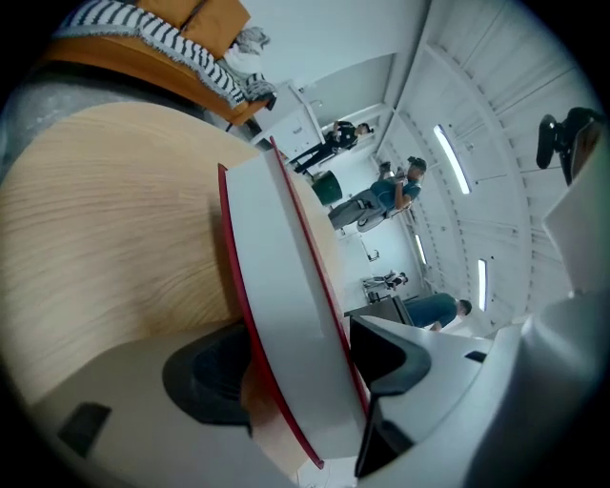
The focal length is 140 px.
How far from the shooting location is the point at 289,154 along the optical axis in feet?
6.78

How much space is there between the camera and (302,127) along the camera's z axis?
152.3cm

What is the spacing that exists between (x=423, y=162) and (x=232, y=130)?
2092mm

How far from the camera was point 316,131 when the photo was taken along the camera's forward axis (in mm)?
1702

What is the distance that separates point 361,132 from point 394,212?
173.0 cm

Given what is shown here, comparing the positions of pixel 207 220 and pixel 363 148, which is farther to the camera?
pixel 363 148

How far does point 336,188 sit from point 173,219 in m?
3.09

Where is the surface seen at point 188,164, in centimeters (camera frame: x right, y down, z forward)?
(-13.5, -9.5, 12.6)

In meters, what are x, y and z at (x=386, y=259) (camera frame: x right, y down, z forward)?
(3.049, 0.494, 4.939)

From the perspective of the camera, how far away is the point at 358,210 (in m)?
1.57

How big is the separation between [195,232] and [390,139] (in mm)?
5488

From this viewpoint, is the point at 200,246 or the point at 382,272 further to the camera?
the point at 382,272

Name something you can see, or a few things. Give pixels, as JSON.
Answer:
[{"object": "white page block", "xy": [285, 314]}]

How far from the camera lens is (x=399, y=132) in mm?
2791

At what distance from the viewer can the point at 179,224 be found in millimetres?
103

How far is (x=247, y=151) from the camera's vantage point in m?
0.27

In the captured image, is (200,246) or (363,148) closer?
(200,246)

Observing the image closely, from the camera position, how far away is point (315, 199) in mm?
728
